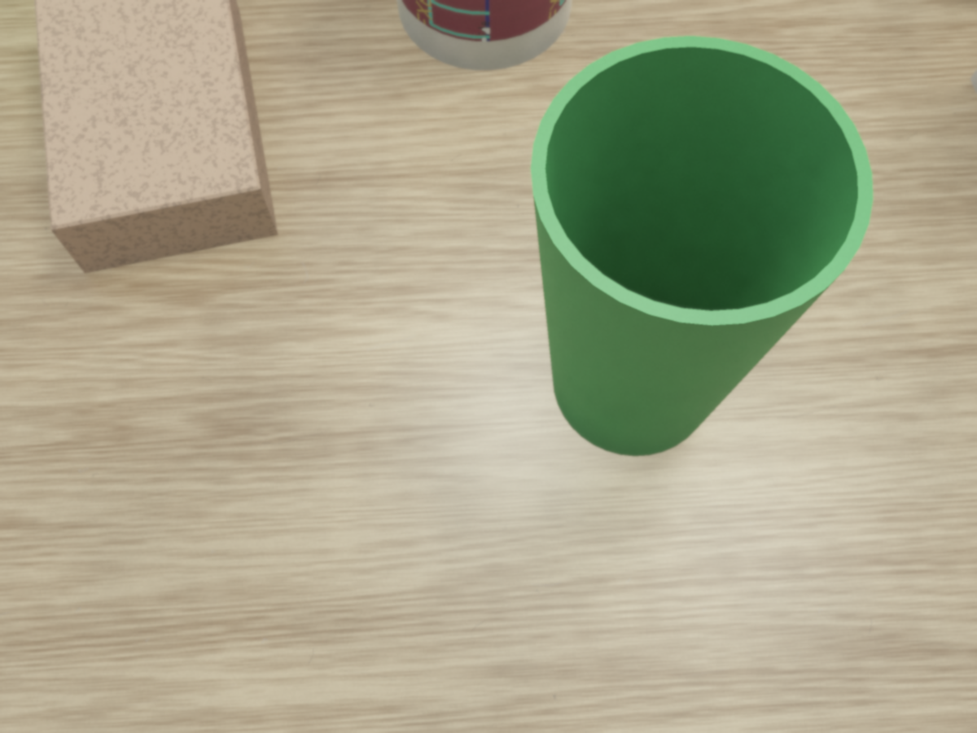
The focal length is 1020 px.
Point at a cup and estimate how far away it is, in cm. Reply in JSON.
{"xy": [685, 226], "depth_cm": 27.4}
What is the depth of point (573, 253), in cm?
20.0
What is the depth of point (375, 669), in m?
0.279
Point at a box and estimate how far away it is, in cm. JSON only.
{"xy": [149, 129], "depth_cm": 31.4}
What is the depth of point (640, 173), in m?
0.257
